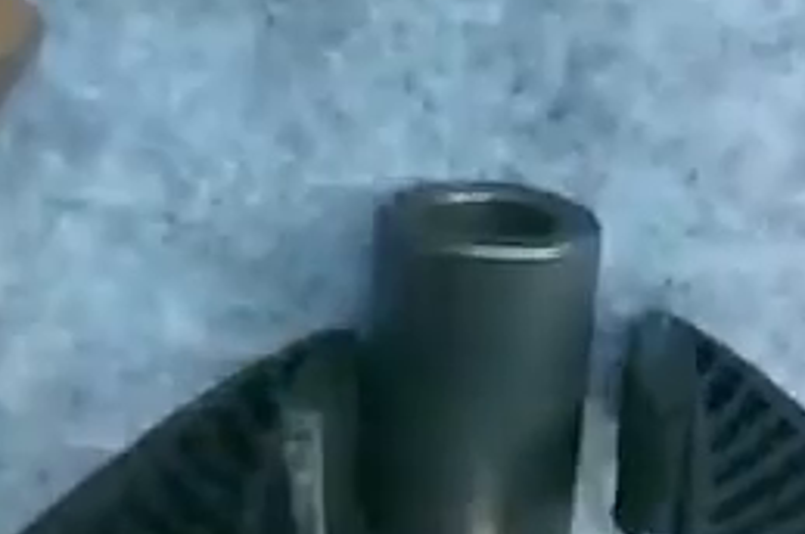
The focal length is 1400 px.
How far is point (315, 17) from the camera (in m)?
0.110
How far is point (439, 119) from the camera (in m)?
0.113
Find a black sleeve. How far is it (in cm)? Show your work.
Position in the image: (477, 293)
Edges: (360, 402), (582, 428)
Apparent size = √((582 - 360)² + (428 - 402)²) = 224 px
True size ≈ 1.8 cm
Depth = focal length · true size / apparent size = 1400 · 1.8 / 224 = 11.2 cm
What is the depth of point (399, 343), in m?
0.107
